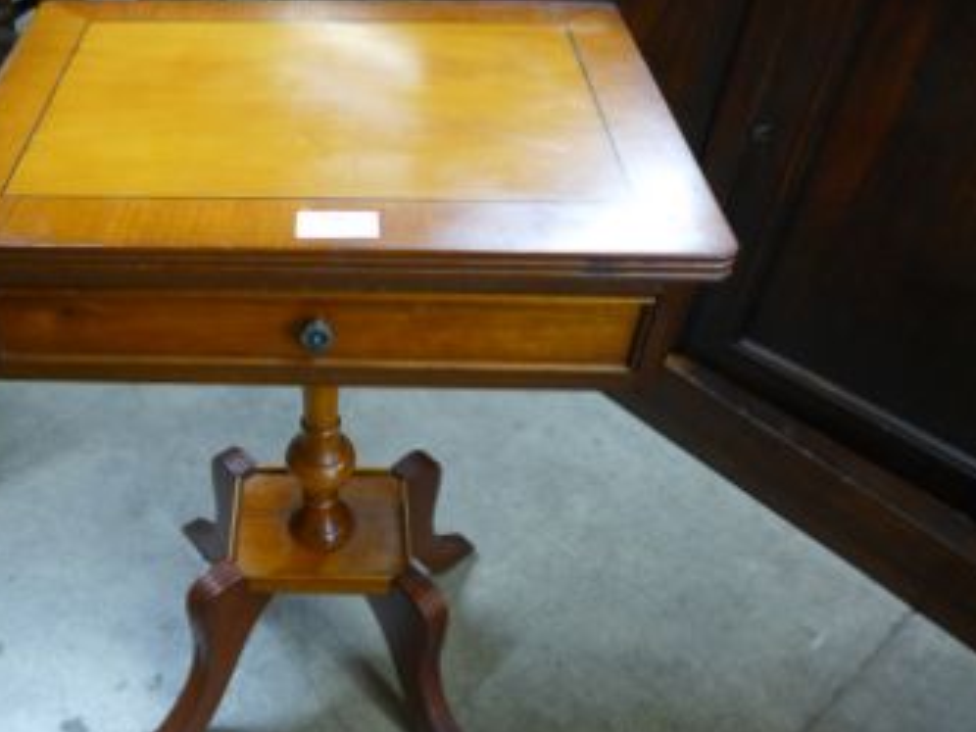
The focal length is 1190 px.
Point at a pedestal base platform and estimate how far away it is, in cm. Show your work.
Pixel: (307, 568)
Endpoints: (192, 586), (442, 601)
Size in pixels = √((442 - 192)² + (601 - 586)²) = 250 px
Physical size ≈ 21.8 cm
Depth = focal length × physical size / size in pixels = 1190 × 21.8 / 250 = 103.8 cm
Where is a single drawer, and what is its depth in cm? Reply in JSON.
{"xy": [295, 333], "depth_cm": 75.5}
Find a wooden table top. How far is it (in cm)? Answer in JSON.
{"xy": [327, 142], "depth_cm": 77.2}
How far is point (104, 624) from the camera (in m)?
1.17
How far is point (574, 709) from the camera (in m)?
1.10
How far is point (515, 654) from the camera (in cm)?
114.8
